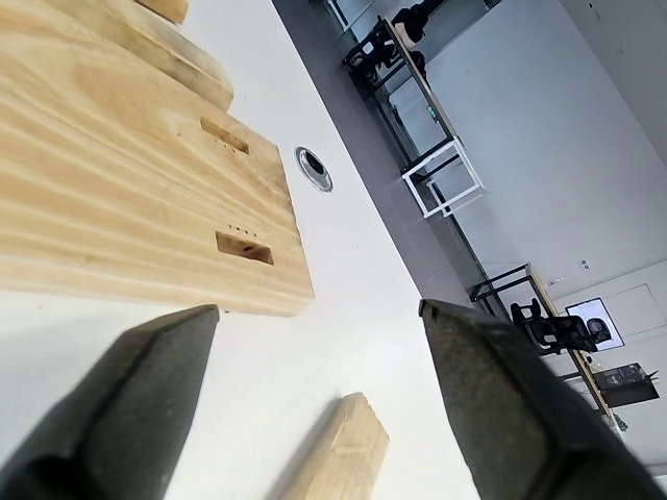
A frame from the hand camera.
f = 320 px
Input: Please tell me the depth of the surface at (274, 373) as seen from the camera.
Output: 18.6 centimetres
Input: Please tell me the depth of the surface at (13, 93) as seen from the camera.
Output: 11.5 centimetres
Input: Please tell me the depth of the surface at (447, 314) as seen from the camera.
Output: 8.3 centimetres
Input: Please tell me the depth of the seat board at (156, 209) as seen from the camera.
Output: 14.2 centimetres
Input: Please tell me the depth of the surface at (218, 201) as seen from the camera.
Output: 17.3 centimetres
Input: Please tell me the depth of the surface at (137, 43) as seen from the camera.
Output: 18.2 centimetres
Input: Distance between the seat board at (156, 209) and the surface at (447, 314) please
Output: 12.9 centimetres
